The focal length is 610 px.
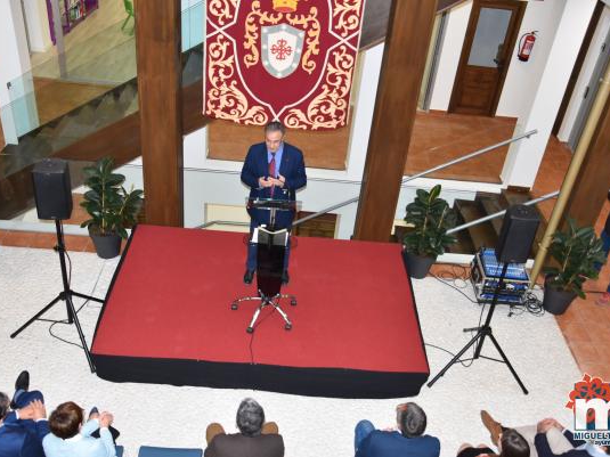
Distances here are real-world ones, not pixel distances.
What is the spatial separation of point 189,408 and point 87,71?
3869 millimetres

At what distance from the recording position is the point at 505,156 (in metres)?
9.42

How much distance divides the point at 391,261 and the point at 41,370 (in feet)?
11.0

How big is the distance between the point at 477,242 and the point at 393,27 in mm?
3386

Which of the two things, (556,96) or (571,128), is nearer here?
(556,96)

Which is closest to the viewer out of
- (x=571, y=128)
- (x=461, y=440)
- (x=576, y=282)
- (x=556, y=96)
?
(x=461, y=440)

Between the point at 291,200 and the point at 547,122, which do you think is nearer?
the point at 291,200

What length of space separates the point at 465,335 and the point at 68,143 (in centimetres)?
465

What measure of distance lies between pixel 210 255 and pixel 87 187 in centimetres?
165

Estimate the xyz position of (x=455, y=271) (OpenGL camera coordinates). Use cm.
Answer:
(165, -47, -670)

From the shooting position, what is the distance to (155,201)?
247 inches

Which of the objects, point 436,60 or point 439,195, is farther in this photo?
point 436,60

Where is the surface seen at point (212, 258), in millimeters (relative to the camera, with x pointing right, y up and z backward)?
(-901, -289, -5994)

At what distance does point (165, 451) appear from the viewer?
360 cm

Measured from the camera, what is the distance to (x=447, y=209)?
6122 mm

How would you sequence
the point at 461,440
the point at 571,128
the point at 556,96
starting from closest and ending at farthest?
the point at 461,440 → the point at 556,96 → the point at 571,128

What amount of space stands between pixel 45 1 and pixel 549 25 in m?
9.07

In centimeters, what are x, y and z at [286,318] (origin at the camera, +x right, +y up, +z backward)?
(-16, -77, -524)

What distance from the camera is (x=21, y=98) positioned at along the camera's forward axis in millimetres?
6539

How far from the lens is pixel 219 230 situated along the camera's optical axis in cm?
644

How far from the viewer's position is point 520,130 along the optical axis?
349 inches

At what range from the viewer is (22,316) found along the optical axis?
550 centimetres

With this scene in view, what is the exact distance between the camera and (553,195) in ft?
21.4
